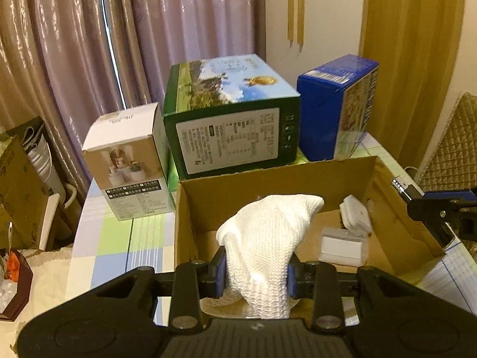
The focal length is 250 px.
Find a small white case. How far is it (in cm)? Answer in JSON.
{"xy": [354, 214], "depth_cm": 40.2}
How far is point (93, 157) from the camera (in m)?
0.346
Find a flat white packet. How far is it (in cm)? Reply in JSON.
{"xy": [344, 250], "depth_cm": 40.7}
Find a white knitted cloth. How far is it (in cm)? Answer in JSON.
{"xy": [270, 233], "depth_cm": 14.1}
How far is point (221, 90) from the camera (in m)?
0.357
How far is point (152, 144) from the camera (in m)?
0.367
